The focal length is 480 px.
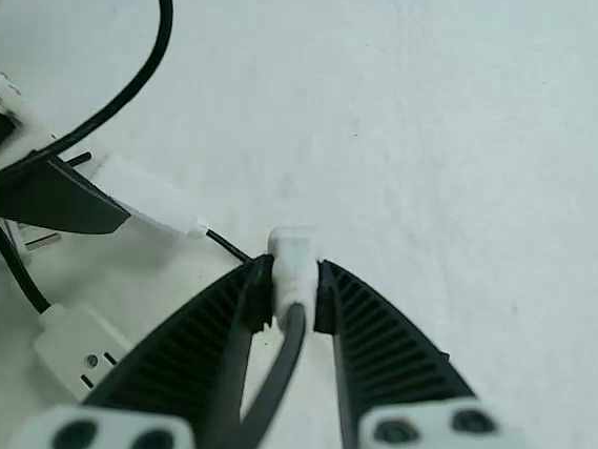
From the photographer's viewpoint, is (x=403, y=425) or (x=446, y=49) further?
(x=446, y=49)

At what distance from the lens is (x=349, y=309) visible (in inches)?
4.54

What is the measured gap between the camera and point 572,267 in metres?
0.247

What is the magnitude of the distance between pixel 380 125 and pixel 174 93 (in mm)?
121

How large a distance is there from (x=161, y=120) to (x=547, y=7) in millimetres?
258

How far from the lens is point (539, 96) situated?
0.284m

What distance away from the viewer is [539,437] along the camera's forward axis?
218 mm

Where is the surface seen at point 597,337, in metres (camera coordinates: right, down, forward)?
(0.145, 0.055, 0.235)

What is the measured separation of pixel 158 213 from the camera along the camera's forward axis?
234 mm

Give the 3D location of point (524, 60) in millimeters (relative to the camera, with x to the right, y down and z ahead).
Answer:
(140, -102, 293)

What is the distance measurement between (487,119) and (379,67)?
0.230 feet

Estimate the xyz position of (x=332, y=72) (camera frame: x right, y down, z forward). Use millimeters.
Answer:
(20, -92, 285)

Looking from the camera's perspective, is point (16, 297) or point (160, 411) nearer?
point (160, 411)

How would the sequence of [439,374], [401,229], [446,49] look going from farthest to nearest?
[446,49], [401,229], [439,374]

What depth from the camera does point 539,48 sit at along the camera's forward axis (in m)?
0.296

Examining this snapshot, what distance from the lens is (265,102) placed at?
0.276 m

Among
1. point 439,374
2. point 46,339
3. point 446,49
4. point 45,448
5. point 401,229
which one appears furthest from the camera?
point 446,49

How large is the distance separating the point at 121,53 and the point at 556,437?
0.306 metres

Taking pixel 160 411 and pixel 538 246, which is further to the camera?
pixel 538 246

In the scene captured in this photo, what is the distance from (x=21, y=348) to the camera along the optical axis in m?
0.224

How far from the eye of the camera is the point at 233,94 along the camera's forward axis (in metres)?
0.277

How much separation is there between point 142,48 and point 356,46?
0.428ft

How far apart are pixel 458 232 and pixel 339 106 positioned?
0.098 meters
